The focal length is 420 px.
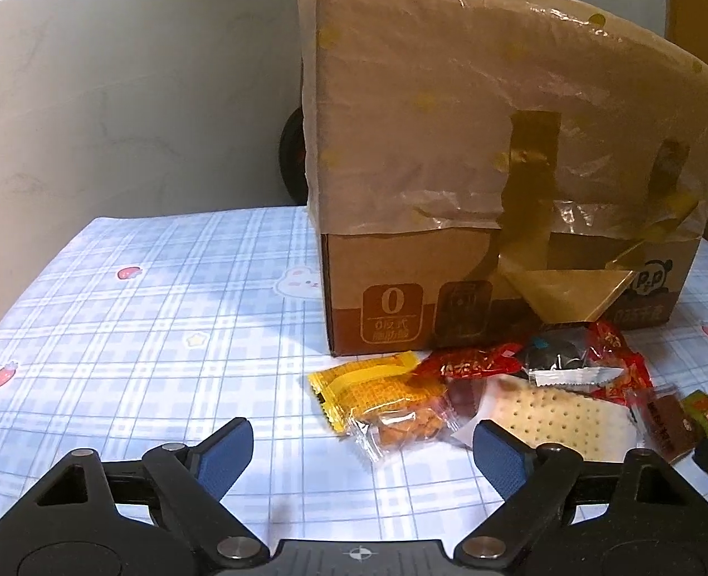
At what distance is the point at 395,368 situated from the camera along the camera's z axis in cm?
23.1

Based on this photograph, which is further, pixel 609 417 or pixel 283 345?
pixel 283 345

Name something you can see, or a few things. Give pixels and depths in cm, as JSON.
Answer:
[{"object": "white wall panel", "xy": [91, 105], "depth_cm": 71.0}, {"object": "yellow packet", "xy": [370, 395], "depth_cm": 21.1}, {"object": "cracker packet", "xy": [553, 423], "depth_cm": 18.0}, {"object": "red packet", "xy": [470, 367], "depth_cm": 21.3}, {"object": "tall cardboard box", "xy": [481, 171], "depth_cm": 18.9}, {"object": "blue plaid tablecloth", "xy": [146, 339], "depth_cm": 27.4}]

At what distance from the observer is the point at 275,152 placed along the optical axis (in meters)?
1.213

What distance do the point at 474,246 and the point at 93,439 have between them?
0.243 metres

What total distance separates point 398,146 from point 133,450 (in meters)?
0.208

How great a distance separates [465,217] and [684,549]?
0.179m

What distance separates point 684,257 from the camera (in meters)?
0.228

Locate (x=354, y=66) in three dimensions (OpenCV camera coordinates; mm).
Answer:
(-1, -95, 159)

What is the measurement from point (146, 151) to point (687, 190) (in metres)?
1.010

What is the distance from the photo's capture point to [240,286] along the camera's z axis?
1.070 feet

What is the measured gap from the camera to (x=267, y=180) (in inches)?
48.08

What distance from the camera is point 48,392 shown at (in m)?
0.225

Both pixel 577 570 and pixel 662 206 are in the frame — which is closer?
pixel 577 570

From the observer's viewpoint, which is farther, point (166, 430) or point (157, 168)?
point (157, 168)

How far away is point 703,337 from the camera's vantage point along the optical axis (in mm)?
248

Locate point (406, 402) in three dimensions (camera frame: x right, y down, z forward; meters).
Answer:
(0.027, 0.058, 0.206)

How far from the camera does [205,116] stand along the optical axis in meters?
0.975
